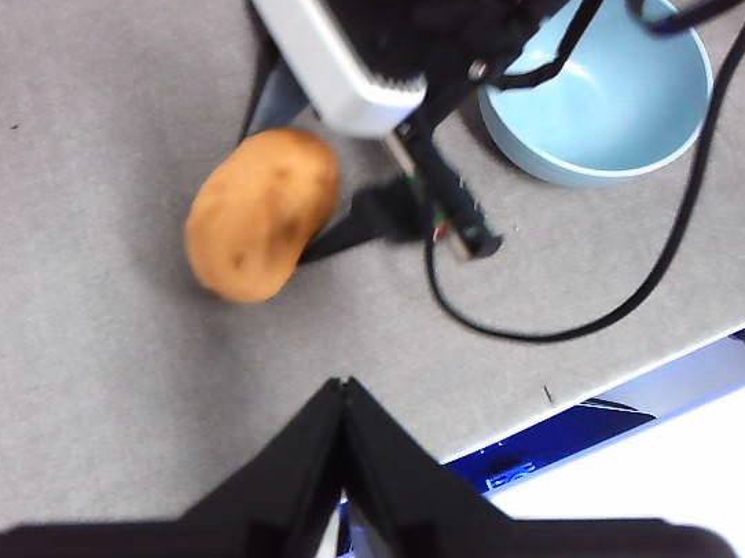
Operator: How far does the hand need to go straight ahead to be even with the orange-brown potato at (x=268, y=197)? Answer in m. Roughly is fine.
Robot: 0.17
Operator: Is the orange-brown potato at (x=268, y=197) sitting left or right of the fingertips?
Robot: left
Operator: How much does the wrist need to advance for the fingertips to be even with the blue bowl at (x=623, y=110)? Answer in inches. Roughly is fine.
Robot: 11
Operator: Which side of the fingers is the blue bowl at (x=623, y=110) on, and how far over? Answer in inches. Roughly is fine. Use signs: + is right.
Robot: 6
